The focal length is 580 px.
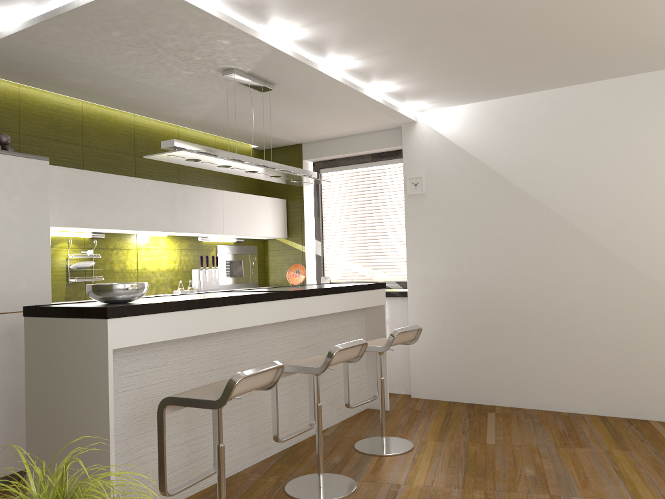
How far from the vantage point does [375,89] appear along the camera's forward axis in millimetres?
4810

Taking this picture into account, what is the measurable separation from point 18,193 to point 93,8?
4.51 ft

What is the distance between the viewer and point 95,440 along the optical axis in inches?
105

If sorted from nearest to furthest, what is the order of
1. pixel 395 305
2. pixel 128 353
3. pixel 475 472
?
pixel 128 353 < pixel 475 472 < pixel 395 305

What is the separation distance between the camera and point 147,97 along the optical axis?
4526 millimetres

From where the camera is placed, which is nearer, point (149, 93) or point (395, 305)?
point (149, 93)

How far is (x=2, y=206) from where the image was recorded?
360 cm

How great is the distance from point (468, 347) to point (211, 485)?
2750 millimetres

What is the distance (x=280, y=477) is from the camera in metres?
3.54

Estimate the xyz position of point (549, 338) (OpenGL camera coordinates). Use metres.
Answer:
(1.86, -0.76, -4.94)

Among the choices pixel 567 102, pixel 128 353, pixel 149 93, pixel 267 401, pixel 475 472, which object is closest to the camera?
pixel 128 353

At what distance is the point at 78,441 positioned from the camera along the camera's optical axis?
2.73 metres

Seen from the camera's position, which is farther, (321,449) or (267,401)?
(267,401)

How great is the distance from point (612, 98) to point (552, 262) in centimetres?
142

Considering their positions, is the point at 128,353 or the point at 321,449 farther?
the point at 321,449

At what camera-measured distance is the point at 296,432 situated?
11.4 feet

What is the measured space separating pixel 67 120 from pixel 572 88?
414 cm

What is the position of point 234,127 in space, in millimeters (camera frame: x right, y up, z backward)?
(-947, 1180, -5580)

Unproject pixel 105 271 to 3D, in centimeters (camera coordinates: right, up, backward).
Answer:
(-188, -18, -477)

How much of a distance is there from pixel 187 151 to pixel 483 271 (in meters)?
3.00

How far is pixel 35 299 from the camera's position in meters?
3.76

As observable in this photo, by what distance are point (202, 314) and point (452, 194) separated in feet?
9.87

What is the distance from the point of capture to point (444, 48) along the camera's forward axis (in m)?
3.93
